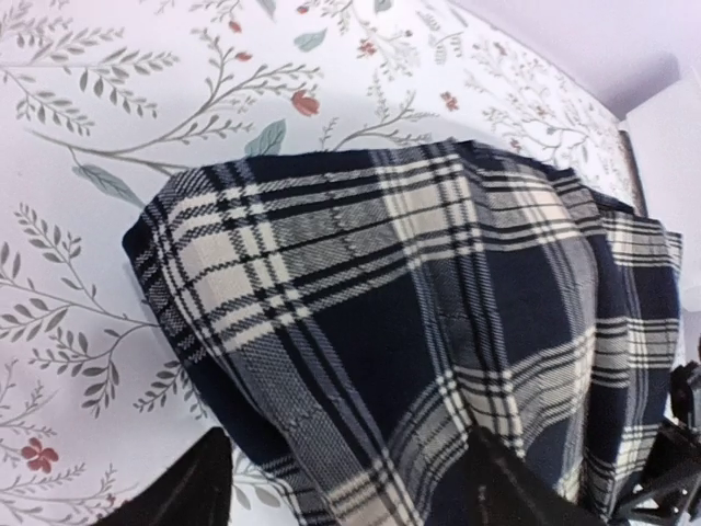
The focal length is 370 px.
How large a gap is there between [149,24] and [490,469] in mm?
231

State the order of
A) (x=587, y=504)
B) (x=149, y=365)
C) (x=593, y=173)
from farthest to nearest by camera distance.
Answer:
1. (x=593, y=173)
2. (x=587, y=504)
3. (x=149, y=365)

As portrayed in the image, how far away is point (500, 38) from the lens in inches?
12.74

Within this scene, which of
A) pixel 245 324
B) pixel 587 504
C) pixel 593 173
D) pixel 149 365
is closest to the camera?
pixel 245 324

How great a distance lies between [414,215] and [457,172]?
0.025m

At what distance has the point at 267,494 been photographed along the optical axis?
0.132 meters

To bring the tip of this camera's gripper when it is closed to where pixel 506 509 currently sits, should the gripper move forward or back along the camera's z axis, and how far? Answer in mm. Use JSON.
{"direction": "back", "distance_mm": 29}

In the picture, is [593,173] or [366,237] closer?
[366,237]

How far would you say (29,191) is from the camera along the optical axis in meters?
0.111

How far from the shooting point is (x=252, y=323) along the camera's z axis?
99 millimetres

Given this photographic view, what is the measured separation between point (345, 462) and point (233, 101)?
0.160 metres

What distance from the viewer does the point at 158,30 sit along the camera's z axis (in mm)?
151

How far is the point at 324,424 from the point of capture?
0.325 feet

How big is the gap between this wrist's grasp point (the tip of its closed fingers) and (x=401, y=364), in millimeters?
33

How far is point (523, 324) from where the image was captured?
0.424 feet

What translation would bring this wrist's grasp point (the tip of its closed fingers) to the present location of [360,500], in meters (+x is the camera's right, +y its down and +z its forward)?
(0.004, 0.022, 0.005)

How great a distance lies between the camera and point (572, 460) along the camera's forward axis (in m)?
0.152

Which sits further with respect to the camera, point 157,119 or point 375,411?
point 157,119

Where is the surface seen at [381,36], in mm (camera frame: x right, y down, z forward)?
(24, -154, 228)

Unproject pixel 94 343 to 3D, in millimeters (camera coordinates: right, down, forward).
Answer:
(-94, 32, 115)

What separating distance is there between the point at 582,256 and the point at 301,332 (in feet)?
0.438

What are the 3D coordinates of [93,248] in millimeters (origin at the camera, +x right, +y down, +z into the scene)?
(-98, -4, 122)

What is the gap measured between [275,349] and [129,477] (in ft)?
0.281

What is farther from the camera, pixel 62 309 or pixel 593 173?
pixel 593 173

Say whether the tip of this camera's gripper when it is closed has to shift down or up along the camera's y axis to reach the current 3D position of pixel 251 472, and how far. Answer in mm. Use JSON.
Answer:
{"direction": "down", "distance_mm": 35}

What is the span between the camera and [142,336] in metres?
0.125

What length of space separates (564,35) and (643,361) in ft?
1.294
